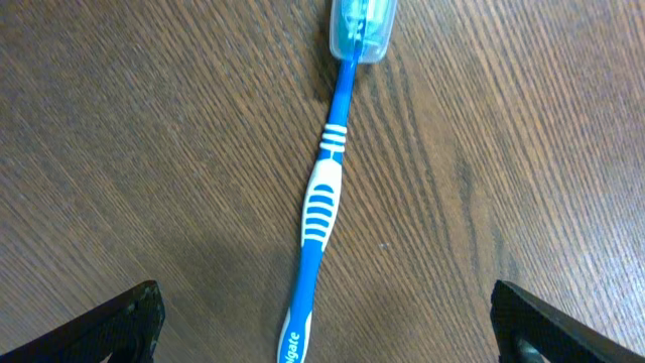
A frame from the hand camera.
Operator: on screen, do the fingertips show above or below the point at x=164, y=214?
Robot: below
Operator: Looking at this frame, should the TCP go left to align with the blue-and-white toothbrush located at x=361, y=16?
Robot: no
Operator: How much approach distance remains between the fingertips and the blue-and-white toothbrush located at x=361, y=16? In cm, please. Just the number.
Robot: 4.1
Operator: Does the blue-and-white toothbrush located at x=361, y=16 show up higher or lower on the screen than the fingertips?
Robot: higher
